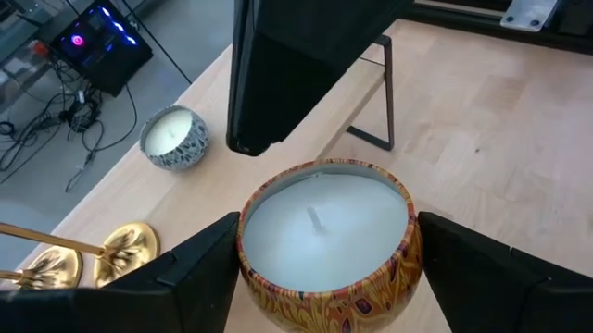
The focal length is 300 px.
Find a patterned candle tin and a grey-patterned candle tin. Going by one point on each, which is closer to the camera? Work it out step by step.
Patterned candle tin: pixel (357, 309), depth ≈ 8.0 cm
Grey-patterned candle tin: pixel (183, 156), depth ≈ 27.3 cm
Compare the depths: 8.0 < 27.3
Closer to the camera: patterned candle tin
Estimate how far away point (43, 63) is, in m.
2.082
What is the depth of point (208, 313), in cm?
7.7
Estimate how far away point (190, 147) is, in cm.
27.2
